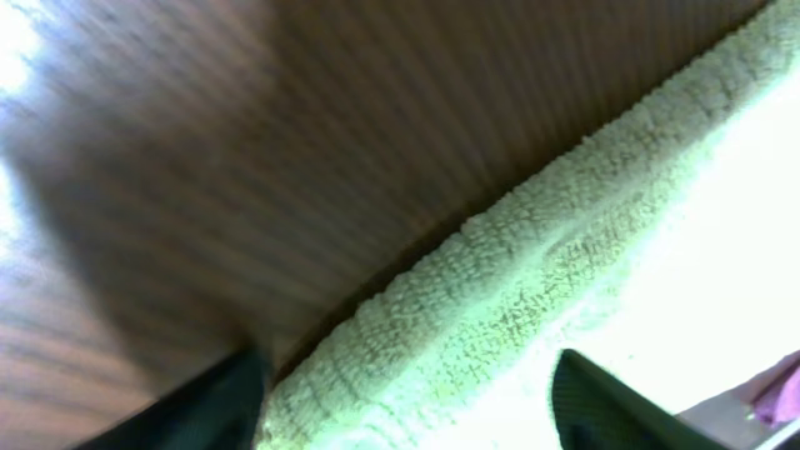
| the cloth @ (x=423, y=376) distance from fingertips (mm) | 13 |
